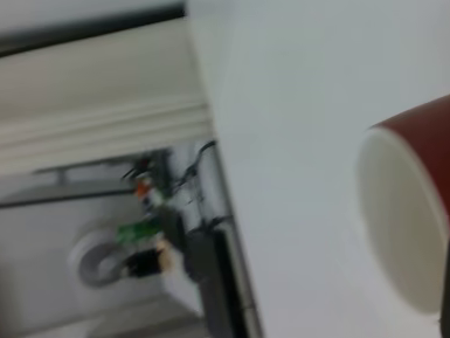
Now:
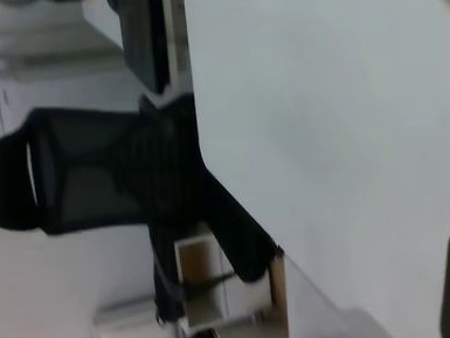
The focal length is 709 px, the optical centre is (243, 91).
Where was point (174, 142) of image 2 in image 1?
out of view
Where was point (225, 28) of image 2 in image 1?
[285, 298]
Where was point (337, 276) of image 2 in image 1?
out of view
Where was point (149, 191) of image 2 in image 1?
out of view
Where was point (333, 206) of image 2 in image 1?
out of view
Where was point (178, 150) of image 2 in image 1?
out of view
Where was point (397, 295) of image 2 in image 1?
out of view
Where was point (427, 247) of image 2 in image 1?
out of view
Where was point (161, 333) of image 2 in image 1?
out of view
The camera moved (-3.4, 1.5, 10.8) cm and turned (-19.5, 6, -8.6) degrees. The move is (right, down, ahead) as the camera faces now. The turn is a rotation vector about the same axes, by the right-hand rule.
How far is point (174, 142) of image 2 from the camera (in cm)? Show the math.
Same point in image 1: out of view, so can't triangulate
Depth by eye ≈ 201.5 cm
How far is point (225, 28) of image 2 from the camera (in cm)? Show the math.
Same point in image 1: (285, 298)
Lens distortion: small
Corrected for the turn = (285, 298) rotated by (19.5, -6, 8.6) degrees = (198, 50)
Parallax in x = 198 − 225 = -27 px
Pixels from centre = 198 − 243 = -45 px
Depth = (focal length × move right − pixels from centre × move ahead) ÷ parallax = (709 × (-3.4) − (-45) × 10.8) ÷ (-27) = (-2410.6 − (-486)) ÷ (-27) = -1924.6 ÷ (-27) = 71.3 cm
